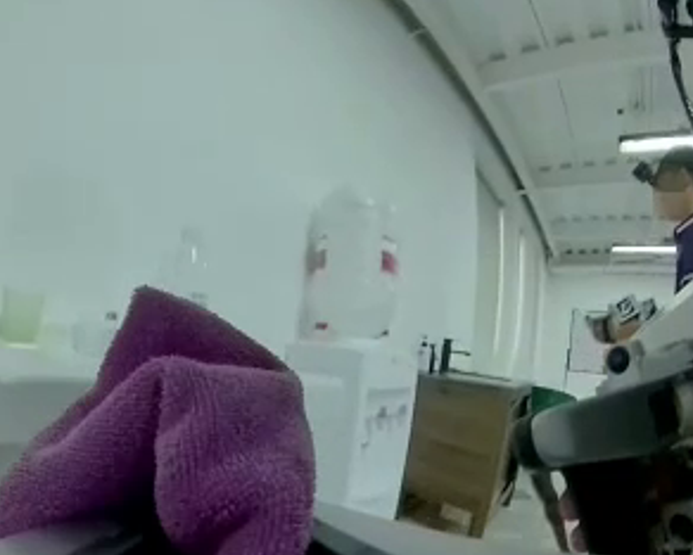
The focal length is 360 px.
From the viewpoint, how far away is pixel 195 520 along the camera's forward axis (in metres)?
0.063

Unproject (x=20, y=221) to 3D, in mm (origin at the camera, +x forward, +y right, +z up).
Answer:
(489, -593, 132)

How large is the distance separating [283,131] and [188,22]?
428 millimetres

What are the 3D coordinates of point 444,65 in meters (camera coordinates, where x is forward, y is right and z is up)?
(2.442, 0.737, 1.441)

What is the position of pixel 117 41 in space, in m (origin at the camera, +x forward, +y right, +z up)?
(0.681, -0.495, 0.603)

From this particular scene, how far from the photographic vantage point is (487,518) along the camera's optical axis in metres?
1.318

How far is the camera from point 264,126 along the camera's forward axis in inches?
41.10

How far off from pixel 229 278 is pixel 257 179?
31.1 cm

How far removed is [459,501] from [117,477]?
66.08 inches

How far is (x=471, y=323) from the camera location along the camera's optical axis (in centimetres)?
243.5

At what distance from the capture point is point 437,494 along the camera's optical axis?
144.6cm

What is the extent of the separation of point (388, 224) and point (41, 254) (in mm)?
895

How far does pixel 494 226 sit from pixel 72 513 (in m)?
4.038

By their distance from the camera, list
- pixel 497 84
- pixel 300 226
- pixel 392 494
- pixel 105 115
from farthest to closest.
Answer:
pixel 497 84
pixel 300 226
pixel 392 494
pixel 105 115

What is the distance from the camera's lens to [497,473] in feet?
4.422

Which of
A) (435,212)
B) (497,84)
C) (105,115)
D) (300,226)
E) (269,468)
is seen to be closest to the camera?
(269,468)

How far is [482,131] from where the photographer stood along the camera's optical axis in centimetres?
303.3

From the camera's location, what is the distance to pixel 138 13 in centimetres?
72.8

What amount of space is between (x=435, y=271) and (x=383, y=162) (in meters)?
0.657

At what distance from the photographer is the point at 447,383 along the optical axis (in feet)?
5.030

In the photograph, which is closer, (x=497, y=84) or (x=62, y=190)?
(x=62, y=190)

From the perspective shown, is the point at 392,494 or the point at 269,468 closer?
the point at 269,468

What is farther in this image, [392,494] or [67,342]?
[392,494]
